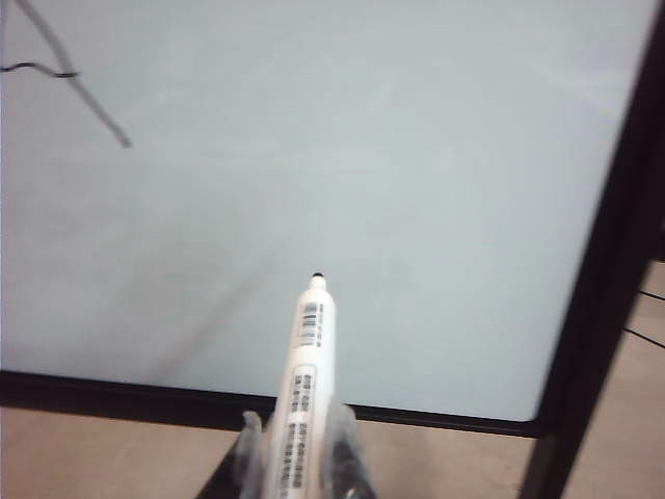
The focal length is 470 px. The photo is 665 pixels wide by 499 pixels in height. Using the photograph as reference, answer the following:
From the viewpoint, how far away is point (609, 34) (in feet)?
0.80

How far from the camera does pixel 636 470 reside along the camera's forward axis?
1.07 metres

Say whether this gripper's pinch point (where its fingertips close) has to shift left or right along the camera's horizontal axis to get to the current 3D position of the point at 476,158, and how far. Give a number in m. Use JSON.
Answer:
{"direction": "right", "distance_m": 0.091}

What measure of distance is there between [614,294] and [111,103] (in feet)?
1.12

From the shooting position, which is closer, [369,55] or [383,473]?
[369,55]

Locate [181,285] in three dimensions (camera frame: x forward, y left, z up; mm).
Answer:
(359, 119, -28)

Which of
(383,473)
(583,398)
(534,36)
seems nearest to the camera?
(534,36)

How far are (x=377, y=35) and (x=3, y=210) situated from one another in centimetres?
29.7

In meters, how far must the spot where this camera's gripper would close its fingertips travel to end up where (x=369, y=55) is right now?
0.22

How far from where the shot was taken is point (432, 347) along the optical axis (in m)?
0.35

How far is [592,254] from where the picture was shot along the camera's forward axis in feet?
0.98

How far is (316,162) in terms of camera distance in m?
0.30

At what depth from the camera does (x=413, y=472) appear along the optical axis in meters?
1.11

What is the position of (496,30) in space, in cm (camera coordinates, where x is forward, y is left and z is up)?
(25.0, -8.3, 11.4)

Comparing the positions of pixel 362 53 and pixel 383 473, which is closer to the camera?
pixel 362 53

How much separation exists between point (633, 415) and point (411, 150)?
49.66 inches

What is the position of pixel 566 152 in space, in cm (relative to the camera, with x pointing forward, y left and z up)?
(27.4, -13.2, 5.5)

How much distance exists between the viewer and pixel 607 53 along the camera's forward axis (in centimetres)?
24.7

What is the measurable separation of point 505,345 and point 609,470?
978 mm

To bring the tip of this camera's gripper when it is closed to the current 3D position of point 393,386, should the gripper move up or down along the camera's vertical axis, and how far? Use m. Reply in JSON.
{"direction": "down", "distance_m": 0.073}

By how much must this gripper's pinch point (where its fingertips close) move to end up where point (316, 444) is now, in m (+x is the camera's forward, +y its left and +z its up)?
(0.006, -0.004, -0.005)

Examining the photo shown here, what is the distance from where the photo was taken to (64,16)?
0.28 meters

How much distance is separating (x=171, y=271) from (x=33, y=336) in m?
0.16

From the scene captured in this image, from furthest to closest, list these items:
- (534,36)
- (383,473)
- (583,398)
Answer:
(383,473)
(583,398)
(534,36)

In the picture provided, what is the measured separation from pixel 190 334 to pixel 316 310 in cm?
26.4

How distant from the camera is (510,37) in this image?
0.25 m
